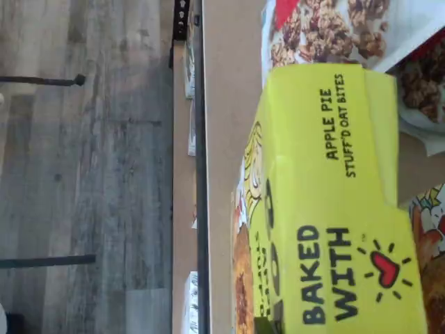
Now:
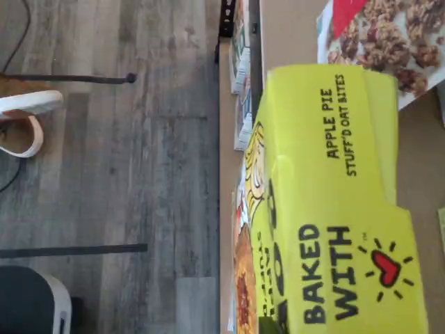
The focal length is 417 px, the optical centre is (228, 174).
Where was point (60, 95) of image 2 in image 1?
[2, 97]
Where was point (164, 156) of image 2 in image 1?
[115, 162]
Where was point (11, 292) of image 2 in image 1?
out of view
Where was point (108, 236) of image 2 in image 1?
[52, 247]
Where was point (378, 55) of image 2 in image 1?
[320, 45]
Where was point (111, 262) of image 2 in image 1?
[56, 275]
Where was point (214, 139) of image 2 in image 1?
[168, 144]
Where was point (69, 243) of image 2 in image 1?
[9, 256]
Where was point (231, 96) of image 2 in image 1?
[185, 100]
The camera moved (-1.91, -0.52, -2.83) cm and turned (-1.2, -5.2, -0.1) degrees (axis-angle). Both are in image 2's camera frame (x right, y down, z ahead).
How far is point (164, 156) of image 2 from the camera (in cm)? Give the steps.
In image 1: (115, 162)
Lens distortion: small
Without the rotation = (115, 162) rotated by (1.2, 5.2, 0.1) degrees = (155, 153)
Disparity in x = 155 − 164 = -9 px, too small to triangulate
Depth ≈ 110.3 cm
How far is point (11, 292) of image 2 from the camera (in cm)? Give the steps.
In image 1: out of view, so can't triangulate
Depth ≈ 64.8 cm
